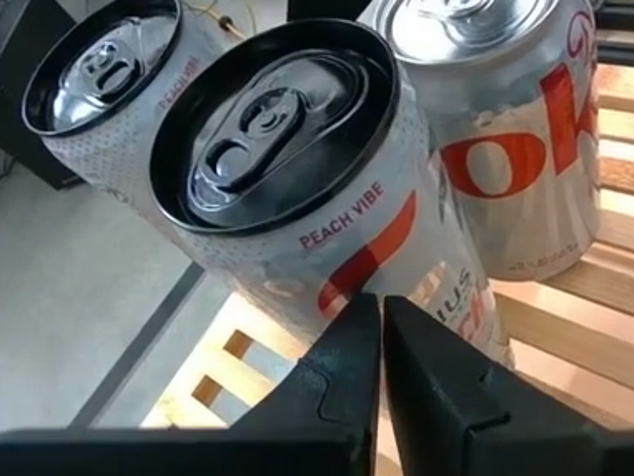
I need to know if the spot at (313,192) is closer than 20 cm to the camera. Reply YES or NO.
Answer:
YES
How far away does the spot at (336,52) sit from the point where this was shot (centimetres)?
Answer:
10.9 cm
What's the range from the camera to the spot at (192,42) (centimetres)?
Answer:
14.2 cm
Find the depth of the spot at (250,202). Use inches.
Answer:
3.8 in
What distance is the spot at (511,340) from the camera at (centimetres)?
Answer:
21.9 cm
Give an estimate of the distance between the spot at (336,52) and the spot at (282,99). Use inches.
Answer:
0.6 in
